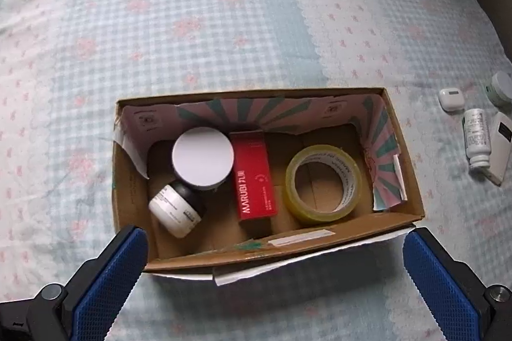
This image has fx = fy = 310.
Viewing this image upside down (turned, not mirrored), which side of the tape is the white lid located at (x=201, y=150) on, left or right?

right

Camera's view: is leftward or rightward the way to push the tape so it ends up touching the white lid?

leftward

